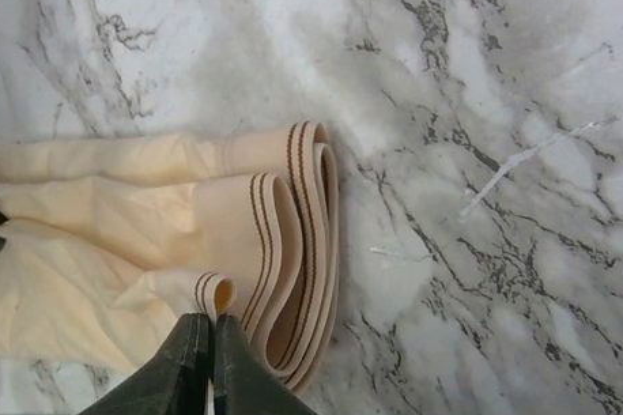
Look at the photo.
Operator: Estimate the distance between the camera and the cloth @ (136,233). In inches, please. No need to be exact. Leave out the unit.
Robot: 8
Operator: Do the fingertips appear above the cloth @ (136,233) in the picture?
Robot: no
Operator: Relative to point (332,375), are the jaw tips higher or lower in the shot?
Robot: higher
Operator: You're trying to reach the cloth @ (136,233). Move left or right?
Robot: left
